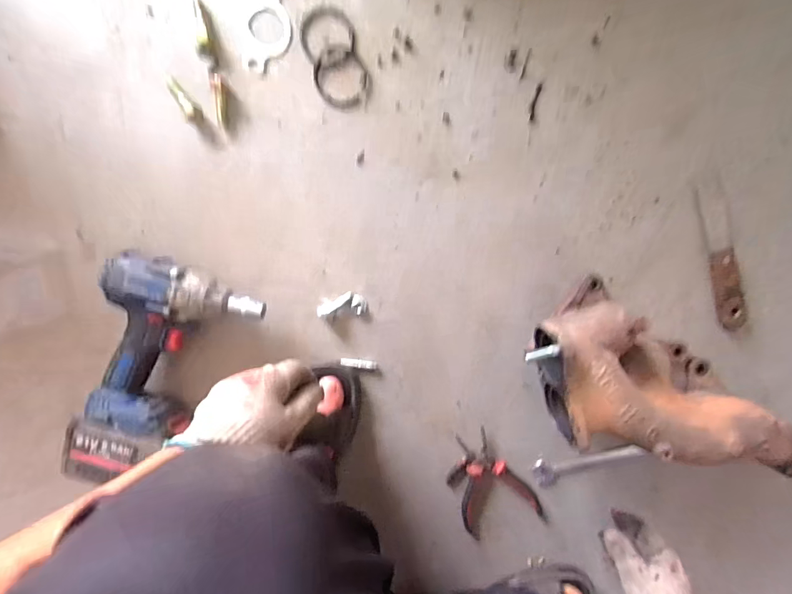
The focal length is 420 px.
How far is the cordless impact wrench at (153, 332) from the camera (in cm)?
50.1
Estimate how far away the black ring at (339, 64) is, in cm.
48.7
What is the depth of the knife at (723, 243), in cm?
53.1
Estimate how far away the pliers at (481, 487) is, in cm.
57.3
